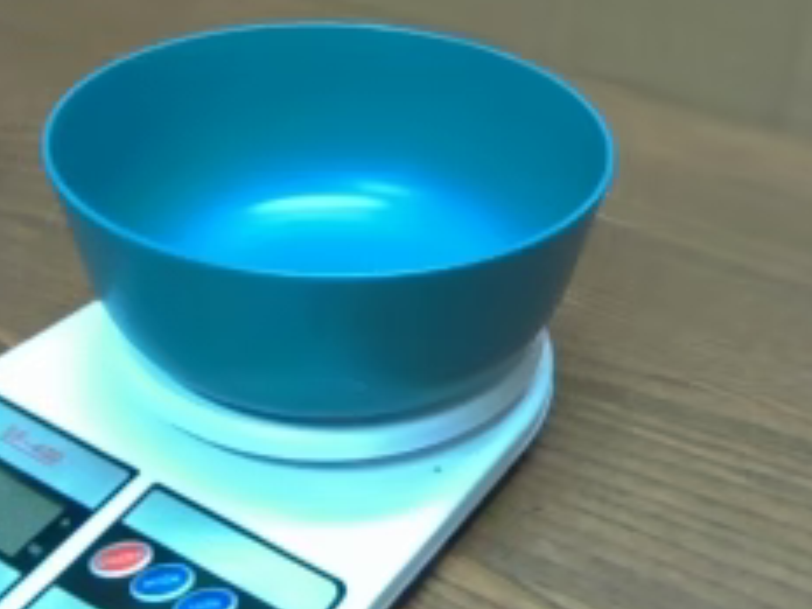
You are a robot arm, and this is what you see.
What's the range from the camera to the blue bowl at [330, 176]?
420 mm.

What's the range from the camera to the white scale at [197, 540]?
305 mm.

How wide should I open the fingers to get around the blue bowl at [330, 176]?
134 mm.

